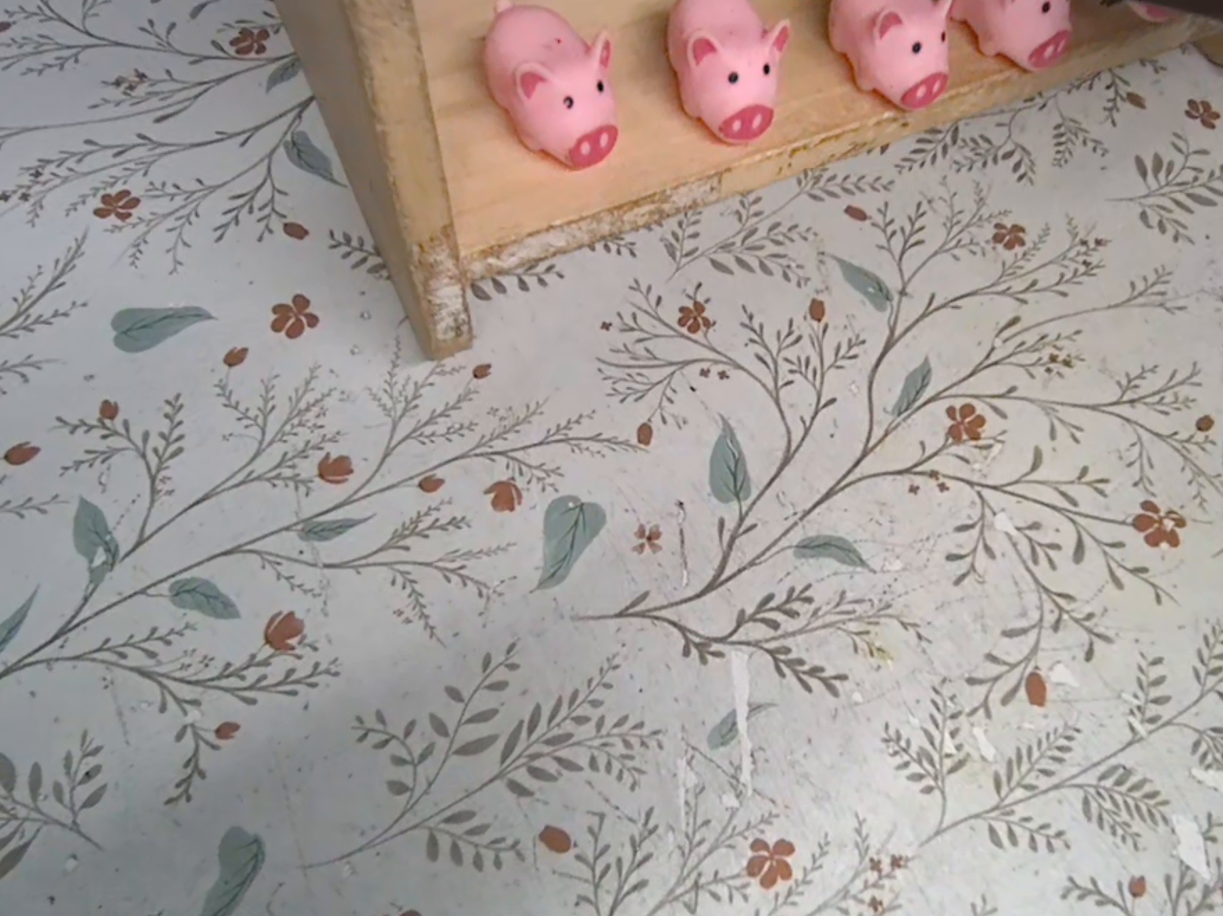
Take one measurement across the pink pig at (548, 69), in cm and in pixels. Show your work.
True size ≈ 4.2 cm
Endpoints: (544, 8), (556, 157)
Apparent size = √((556 − 544)² + (157 − 8)²) = 149 px
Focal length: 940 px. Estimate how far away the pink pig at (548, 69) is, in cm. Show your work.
Distance = focal length × true size / apparent size = 940 × 4.2 / 149 = 26.5 cm
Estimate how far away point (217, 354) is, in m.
0.323
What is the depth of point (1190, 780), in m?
0.297
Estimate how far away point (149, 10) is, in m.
0.385
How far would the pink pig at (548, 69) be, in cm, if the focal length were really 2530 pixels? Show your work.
Distance = focal length × true size / apparent size = 2530 × 4.2 / 149 = 71.3 cm
